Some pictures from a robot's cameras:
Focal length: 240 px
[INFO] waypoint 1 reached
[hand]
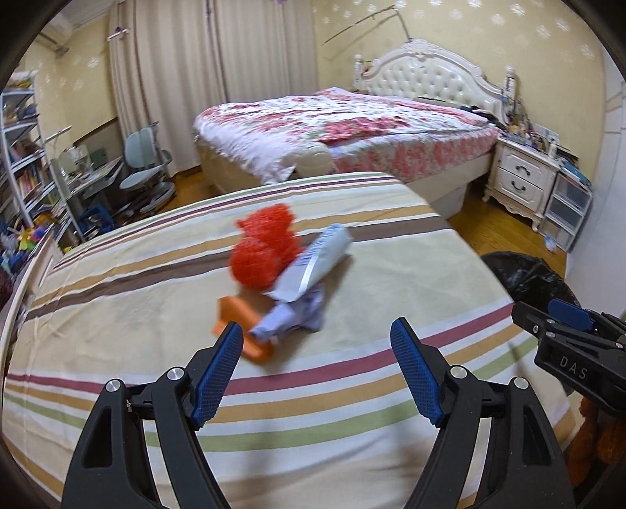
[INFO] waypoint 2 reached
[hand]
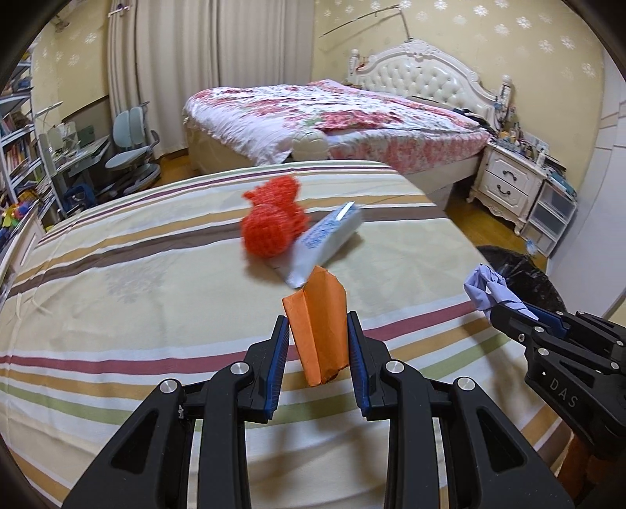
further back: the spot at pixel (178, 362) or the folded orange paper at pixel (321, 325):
The spot at pixel (178, 362).
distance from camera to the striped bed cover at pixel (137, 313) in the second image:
6.3 in.
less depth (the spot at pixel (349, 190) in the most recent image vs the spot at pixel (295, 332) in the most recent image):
The spot at pixel (295, 332) in the most recent image.
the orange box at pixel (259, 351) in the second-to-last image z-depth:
6.2 in.
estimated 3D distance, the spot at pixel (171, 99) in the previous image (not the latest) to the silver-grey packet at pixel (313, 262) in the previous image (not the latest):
108.7 in.
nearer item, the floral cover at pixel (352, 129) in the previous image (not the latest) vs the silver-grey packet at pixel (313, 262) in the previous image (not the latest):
The silver-grey packet.
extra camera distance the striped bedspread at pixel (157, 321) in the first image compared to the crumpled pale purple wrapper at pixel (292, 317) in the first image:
1.1 in.
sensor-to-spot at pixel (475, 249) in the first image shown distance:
44.9 in.
